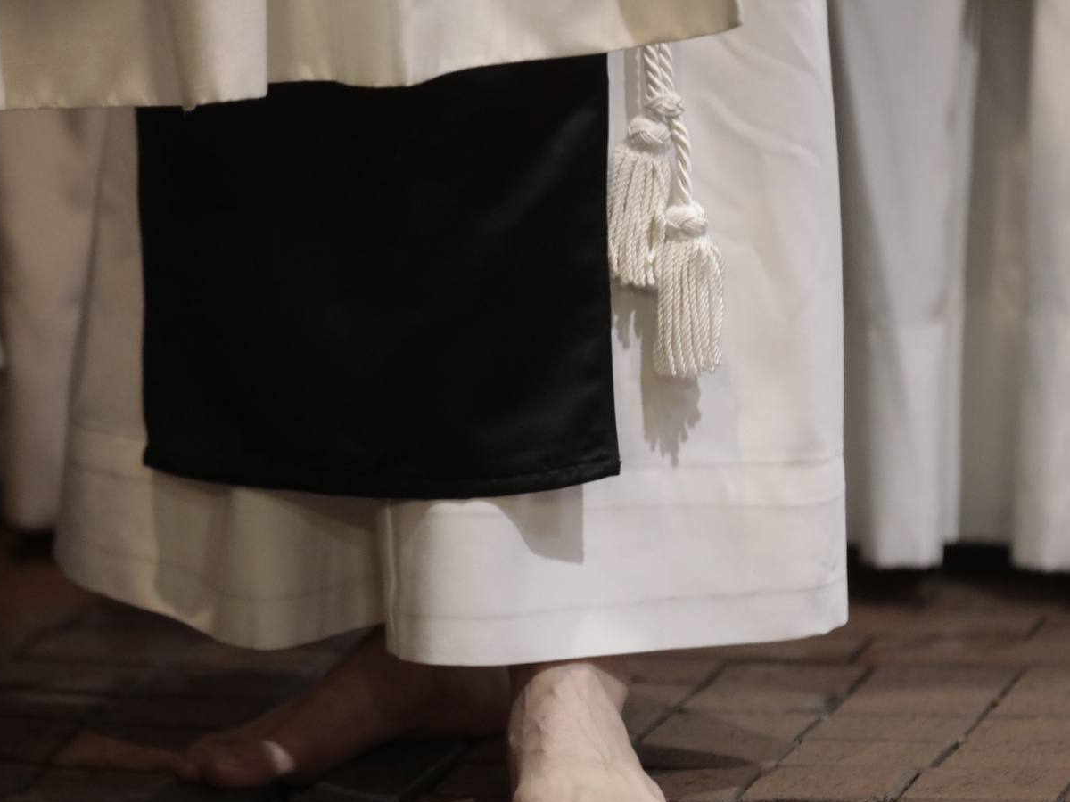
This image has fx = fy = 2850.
| the black fabric panel observed depth (metres) | 2.04 |
| sensor-to-point (193, 55) distance (metres) | 1.88 |
| the white rope cord seen at (686, 259) depth estimate (metres) | 2.05 |
| nearer the camera, point (17, 149) or point (305, 31) | point (305, 31) |
